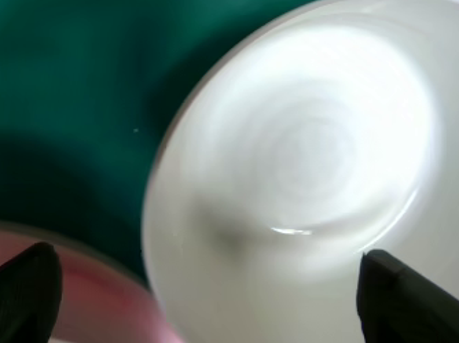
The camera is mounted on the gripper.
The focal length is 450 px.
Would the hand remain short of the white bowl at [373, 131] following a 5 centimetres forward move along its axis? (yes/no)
yes
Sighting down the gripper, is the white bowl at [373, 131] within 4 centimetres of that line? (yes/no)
no
